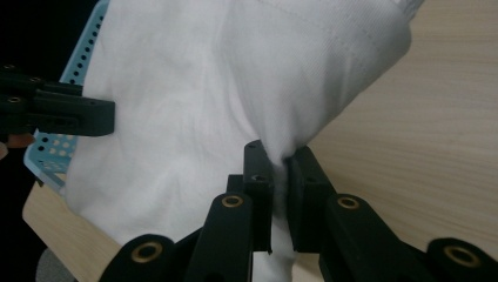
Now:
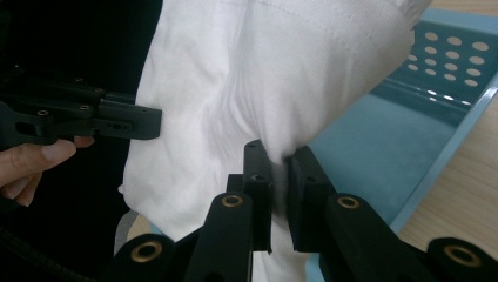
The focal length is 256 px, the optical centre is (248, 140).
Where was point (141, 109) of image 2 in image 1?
moved
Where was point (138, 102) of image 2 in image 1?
moved
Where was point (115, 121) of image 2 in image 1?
moved
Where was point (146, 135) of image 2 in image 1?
moved
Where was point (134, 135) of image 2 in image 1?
moved
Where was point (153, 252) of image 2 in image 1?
on the gripper
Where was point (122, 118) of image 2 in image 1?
moved
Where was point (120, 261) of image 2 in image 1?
on the gripper
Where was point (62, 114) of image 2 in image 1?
out of view
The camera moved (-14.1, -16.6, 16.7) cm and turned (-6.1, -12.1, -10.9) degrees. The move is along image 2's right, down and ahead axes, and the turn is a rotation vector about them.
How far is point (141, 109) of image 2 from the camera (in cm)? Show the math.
In image 1: it moved, so can't triangulate
Depth ≈ 18.0 cm
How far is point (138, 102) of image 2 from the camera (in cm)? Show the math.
In image 1: it moved, so can't triangulate
Depth ≈ 19.1 cm
